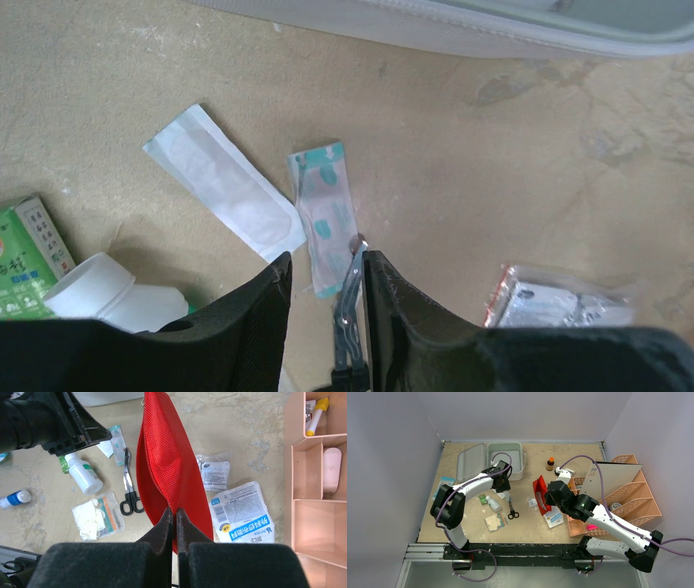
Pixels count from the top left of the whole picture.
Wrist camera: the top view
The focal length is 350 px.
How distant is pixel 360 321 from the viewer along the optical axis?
0.727 feet

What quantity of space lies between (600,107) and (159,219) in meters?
0.25

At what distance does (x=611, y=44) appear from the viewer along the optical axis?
0.09 meters

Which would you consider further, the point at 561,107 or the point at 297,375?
the point at 297,375

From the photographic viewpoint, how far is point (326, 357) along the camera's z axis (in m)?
0.23

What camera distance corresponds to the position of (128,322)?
15.2 centimetres

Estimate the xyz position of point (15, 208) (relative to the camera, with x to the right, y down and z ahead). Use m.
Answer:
(-0.141, 0.004, 0.145)

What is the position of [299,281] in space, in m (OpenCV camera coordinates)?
(-0.030, 0.048, 0.204)

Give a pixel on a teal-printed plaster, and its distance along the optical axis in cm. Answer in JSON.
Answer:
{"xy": [325, 212], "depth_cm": 18.6}

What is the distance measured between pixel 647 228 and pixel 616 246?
0.96 inches

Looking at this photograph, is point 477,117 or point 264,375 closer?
point 264,375

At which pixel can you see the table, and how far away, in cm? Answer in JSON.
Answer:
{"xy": [508, 163], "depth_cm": 20.0}

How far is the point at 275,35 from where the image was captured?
15.4cm

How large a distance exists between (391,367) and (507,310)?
184mm

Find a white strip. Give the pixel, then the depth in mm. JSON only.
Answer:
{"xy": [224, 187], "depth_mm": 170}

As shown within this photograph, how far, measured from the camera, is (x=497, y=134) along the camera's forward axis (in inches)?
7.57

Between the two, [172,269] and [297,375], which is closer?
[172,269]

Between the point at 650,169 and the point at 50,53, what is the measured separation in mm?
325

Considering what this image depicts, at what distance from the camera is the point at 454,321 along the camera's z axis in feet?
0.26

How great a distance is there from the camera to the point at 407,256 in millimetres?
211
